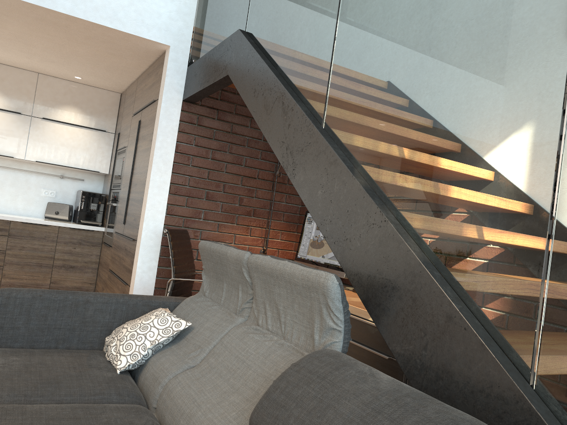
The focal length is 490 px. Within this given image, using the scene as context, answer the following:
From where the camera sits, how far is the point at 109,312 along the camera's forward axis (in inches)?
96.0

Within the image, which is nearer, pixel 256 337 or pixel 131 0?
pixel 256 337

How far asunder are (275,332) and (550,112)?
3.83 feet

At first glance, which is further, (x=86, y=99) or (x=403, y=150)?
(x=86, y=99)

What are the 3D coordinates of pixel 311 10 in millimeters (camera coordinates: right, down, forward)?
(130, -944, 2292)

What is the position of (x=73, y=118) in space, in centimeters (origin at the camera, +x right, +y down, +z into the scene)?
(-233, -104, 544)

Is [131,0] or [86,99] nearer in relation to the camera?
[131,0]

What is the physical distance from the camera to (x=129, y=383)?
2000mm

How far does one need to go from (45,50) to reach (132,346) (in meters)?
3.40

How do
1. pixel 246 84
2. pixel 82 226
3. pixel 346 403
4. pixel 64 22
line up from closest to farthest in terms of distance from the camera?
pixel 346 403
pixel 246 84
pixel 64 22
pixel 82 226

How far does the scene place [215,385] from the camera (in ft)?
5.73

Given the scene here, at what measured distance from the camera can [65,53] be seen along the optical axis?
4423 millimetres

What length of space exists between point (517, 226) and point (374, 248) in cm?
48

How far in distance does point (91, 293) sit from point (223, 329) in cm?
79

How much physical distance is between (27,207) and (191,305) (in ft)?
12.9

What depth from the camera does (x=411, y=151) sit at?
1.56m

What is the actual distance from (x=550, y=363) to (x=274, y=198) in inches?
131

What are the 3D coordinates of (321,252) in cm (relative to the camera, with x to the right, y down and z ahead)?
(29, 30, 371)

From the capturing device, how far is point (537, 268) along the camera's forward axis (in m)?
1.13

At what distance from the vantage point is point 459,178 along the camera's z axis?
137cm

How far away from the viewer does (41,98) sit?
528 centimetres

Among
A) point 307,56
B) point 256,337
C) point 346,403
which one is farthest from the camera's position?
point 307,56

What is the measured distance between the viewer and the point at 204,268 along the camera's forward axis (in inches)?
102
